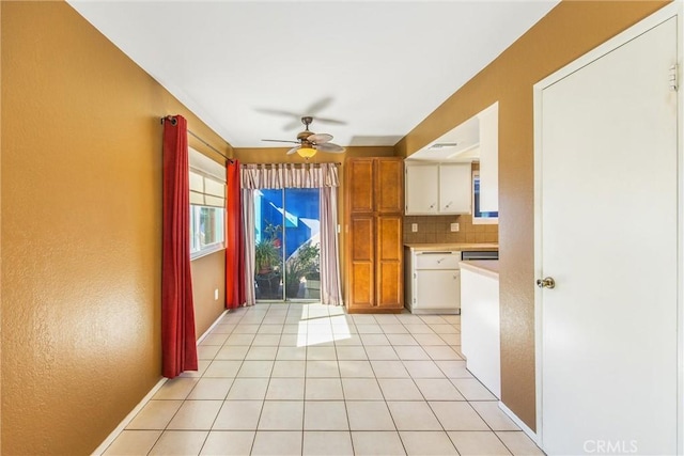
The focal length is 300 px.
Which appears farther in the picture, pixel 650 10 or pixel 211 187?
pixel 211 187

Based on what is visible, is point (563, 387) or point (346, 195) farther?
point (346, 195)

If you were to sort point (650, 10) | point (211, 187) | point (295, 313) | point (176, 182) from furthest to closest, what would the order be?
point (295, 313) → point (211, 187) → point (176, 182) → point (650, 10)

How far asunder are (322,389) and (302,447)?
1.95ft

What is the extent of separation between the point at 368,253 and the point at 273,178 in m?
1.79

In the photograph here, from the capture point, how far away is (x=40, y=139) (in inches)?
52.5

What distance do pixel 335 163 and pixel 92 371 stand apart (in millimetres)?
3612

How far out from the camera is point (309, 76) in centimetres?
230

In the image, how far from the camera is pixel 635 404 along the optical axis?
1.21 metres

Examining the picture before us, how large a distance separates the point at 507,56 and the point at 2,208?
2.72 m

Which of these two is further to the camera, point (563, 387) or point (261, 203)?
point (261, 203)

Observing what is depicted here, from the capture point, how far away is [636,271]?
3.90 ft

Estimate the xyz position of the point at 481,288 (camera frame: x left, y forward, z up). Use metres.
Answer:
(-1.10, 2.37, -0.48)

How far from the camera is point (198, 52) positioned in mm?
1962

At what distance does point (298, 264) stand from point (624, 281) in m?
4.00

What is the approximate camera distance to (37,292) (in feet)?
4.30

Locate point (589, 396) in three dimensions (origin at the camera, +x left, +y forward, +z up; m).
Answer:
(-1.15, 1.40, -0.79)

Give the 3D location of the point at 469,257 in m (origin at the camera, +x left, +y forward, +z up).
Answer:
(-1.75, 4.09, -0.41)

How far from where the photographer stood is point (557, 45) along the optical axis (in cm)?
154

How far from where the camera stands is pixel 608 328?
1302mm

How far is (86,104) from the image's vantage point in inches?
63.6

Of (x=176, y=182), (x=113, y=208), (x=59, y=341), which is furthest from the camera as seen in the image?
(x=176, y=182)

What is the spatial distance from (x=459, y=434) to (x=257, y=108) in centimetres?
312
